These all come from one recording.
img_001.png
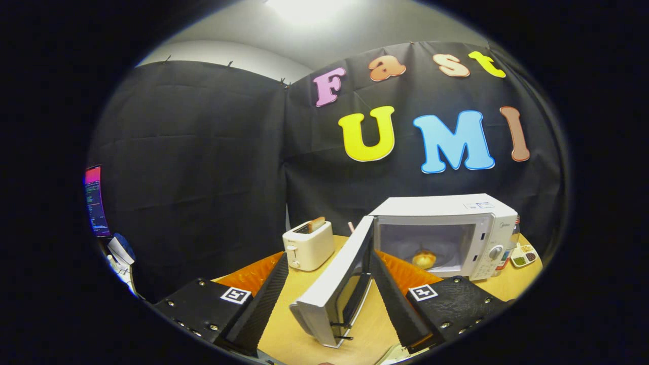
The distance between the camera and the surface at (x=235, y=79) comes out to 71.9 cm.
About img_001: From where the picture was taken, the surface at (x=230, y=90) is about 72.1 cm away.
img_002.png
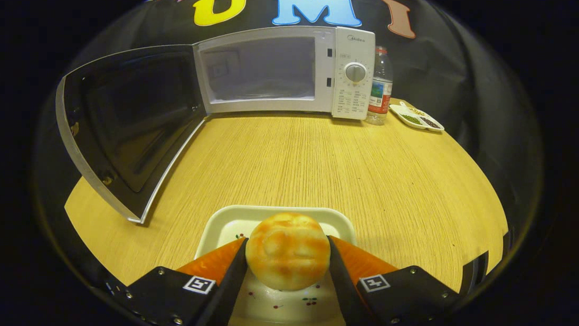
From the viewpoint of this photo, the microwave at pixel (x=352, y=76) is 26.8 cm away.
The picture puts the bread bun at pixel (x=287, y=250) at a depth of 10.0 cm.
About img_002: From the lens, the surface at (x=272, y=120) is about 39.6 cm away.
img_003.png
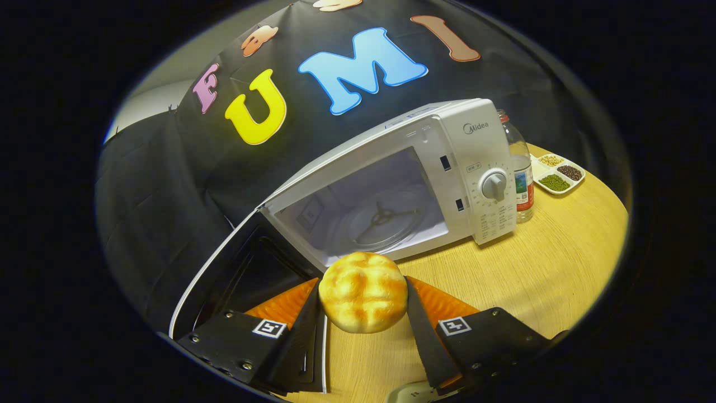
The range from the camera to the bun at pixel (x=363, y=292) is 10.7 cm.
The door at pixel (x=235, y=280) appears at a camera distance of 17.5 cm.
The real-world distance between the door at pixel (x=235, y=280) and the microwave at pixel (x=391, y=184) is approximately 43.3 cm.
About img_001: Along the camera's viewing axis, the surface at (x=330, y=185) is 92.0 cm out.
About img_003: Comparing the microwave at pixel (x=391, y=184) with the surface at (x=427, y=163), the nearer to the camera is the surface at (x=427, y=163).
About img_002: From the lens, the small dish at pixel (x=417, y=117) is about 39.9 cm away.
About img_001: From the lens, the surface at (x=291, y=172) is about 105.2 cm away.
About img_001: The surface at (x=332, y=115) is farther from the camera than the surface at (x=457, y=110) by 39.1 cm.
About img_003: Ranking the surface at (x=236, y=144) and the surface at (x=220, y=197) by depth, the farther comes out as the surface at (x=220, y=197).
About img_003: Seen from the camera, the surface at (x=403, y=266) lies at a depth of 32.4 cm.
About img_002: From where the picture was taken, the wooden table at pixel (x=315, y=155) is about 28.3 cm away.
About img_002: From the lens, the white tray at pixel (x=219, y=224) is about 16.9 cm away.
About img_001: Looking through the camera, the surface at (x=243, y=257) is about 80.9 cm away.
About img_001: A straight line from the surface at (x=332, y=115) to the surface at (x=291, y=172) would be 48.3 cm long.
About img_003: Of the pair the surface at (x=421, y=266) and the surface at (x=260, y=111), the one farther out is the surface at (x=260, y=111).
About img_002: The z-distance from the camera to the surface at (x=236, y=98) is 37.0 cm.
